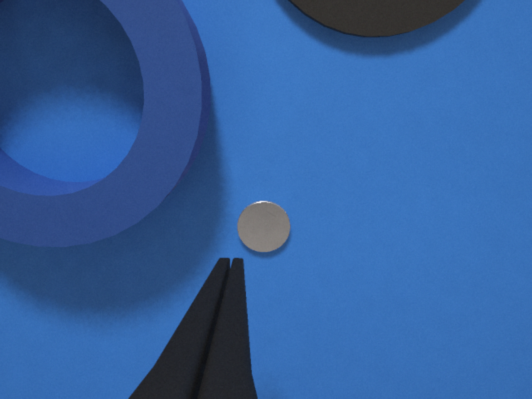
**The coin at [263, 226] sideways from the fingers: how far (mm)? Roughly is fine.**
Right 9 mm.

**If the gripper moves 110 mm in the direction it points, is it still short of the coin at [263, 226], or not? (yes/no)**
No.

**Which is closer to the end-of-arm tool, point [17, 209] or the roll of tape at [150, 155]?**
The roll of tape at [150, 155].

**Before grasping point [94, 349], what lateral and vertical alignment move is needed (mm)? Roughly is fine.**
Left 71 mm, down 64 mm.

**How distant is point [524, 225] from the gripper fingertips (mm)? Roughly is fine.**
131 mm.

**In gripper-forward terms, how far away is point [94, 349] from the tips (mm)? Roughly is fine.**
41 mm.

